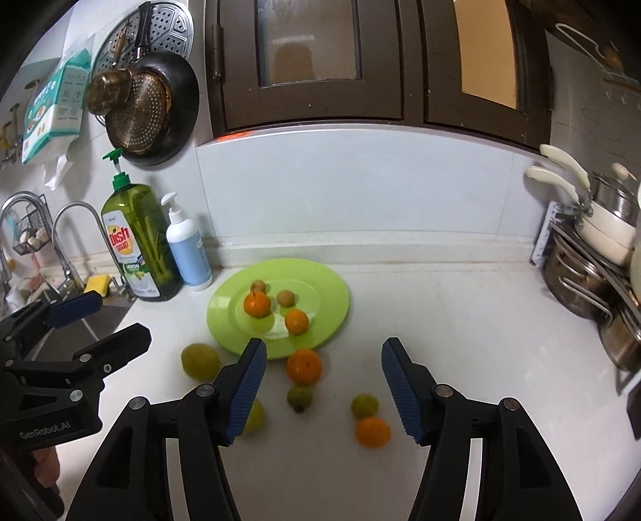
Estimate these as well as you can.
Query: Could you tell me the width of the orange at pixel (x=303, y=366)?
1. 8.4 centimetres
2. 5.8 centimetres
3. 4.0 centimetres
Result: 3
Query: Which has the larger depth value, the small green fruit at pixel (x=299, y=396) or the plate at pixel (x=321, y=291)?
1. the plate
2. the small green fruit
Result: 1
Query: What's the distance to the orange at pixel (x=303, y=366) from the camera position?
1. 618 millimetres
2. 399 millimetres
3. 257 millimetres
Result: 3
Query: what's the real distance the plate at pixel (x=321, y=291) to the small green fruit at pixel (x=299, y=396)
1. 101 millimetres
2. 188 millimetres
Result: 2
